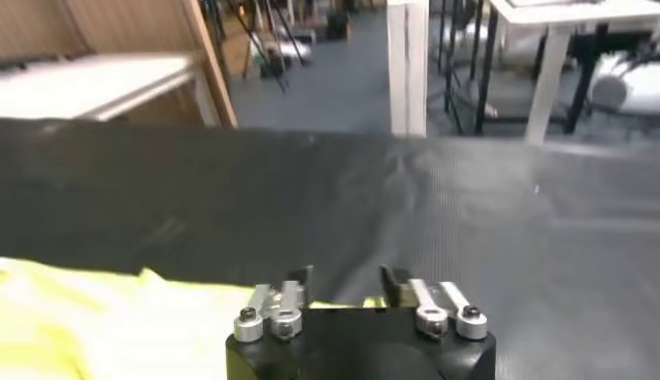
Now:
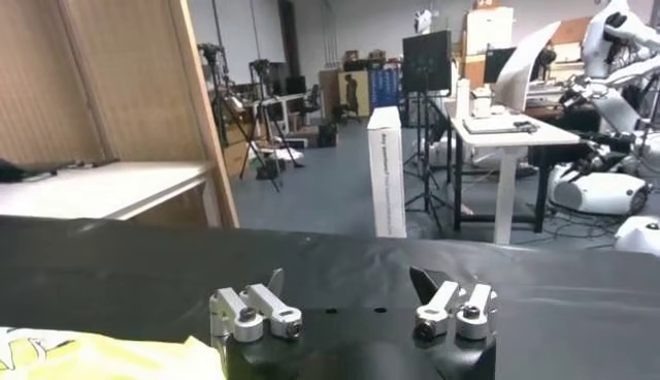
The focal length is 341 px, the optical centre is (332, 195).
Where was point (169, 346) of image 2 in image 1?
[120, 280]
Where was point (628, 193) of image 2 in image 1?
out of view
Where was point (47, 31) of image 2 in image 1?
out of view
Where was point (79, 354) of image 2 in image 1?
[10, 287]
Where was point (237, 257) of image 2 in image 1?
[221, 162]
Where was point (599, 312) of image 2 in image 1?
out of view
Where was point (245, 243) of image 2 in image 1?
[233, 144]
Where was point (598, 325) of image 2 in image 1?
out of view
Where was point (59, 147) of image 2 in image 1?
[25, 36]
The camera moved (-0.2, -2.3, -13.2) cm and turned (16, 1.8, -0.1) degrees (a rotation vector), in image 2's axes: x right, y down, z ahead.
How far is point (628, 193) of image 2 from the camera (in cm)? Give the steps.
Same point in image 1: out of view, so can't triangulate
Depth: about 228.1 cm
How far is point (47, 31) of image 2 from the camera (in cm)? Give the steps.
Same point in image 1: out of view, so can't triangulate
Depth: about 151.8 cm
